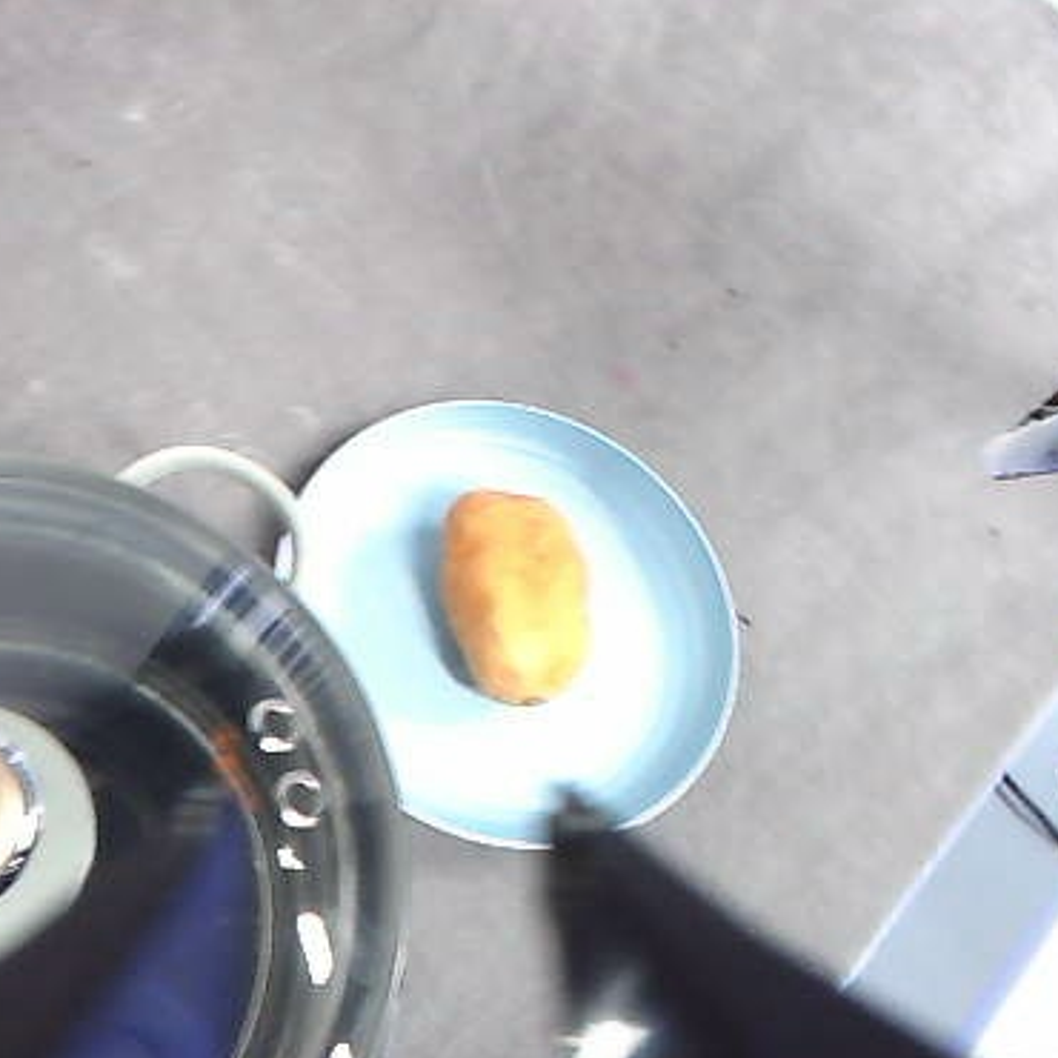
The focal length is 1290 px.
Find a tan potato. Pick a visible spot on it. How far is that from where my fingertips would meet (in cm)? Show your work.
Where the fingertips would meet: pixel (386, 827), depth: about 13.3 cm
Tan potato: pixel (516, 576), depth: about 52.1 cm
Ahead = object depth - fingertip depth = 52.1 - 13.3 = 38.8 cm
Right of the fingertips: about 5.2 cm
Down from the fingertips: about -2.2 cm
Distance = sqrt(ahead^2 + right^2 + down^2) = sqrt(38.8^2 + 5.2^2 + (-2.2)^2) = 39.2 cm
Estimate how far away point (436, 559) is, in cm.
56.7
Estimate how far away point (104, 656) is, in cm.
40.7
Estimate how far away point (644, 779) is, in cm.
54.4
